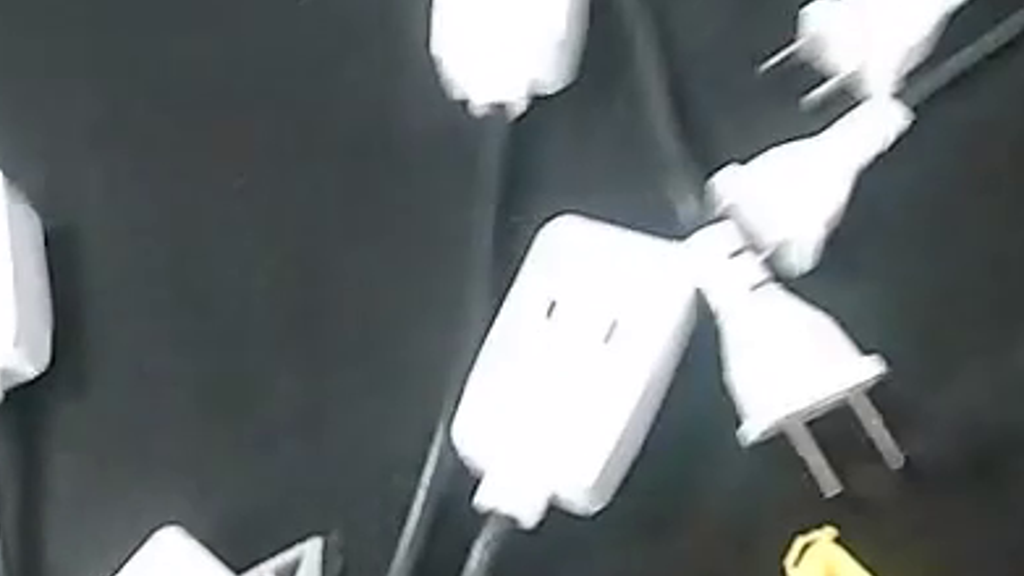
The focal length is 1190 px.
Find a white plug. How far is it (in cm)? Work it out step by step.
Position in the image: (569, 378)
Opposite edges: (510, 514), (635, 231)
Apparent size = sqrt((635 - 510)**2 + (514 - 231)**2) = 309 px
Real size ~ 5.7 cm
Depth = focal length * real size / apparent size = 1190 * 5.7 / 309 = 22.0 cm
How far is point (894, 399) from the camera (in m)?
0.212
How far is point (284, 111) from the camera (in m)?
0.278
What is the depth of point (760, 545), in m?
0.206
